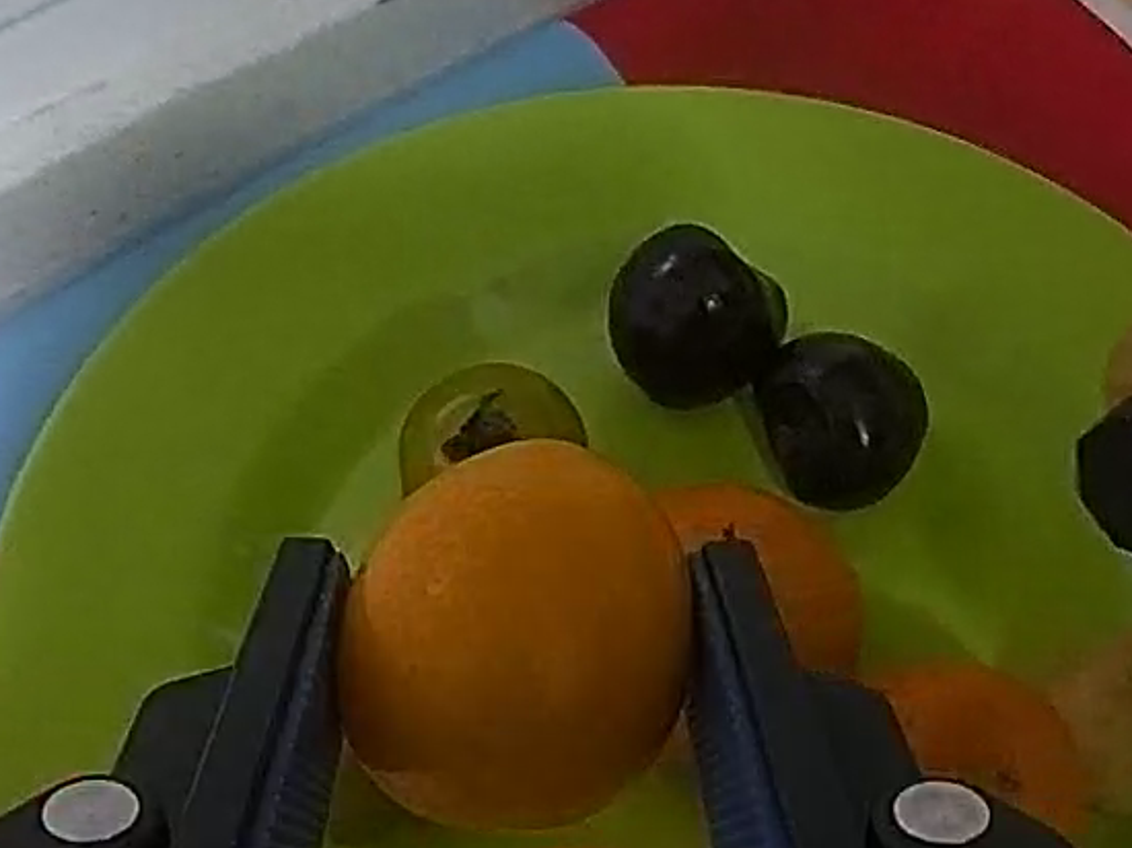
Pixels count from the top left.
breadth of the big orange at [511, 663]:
1.1 inches.
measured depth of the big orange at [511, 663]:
3.8 inches.
